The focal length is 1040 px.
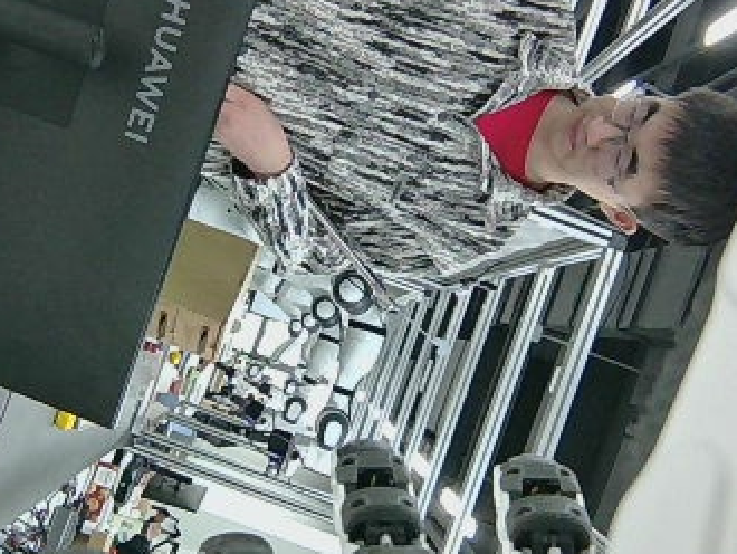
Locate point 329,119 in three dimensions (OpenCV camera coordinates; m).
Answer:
(-0.056, -0.222, 1.464)

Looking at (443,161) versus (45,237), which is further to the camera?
(443,161)

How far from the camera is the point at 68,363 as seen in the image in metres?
0.77

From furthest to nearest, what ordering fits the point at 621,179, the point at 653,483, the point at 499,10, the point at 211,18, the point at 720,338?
the point at 499,10
the point at 621,179
the point at 211,18
the point at 720,338
the point at 653,483

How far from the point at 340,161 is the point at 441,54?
202 mm

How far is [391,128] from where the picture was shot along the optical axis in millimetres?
1472

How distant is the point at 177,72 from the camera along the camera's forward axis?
0.75 m

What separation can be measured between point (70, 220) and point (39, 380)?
0.414 ft

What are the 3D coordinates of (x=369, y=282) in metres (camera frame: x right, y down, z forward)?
(0.001, 0.009, 1.603)

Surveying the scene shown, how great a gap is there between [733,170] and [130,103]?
2.668 ft

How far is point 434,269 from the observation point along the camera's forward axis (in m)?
1.59

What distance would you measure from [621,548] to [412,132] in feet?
4.52

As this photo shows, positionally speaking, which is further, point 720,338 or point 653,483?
point 720,338

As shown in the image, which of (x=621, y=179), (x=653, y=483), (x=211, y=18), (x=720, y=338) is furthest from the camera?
(x=621, y=179)

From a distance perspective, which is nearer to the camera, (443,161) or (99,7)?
(99,7)

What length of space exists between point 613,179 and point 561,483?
111.0cm

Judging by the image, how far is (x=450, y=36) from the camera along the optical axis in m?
1.45

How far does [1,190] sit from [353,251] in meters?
0.82

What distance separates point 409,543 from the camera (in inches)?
10.19

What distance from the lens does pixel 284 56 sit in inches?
56.96

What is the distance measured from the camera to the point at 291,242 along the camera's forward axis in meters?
1.52

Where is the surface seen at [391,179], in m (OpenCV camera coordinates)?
(0.033, -0.139, 1.493)

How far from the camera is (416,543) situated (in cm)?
25.2
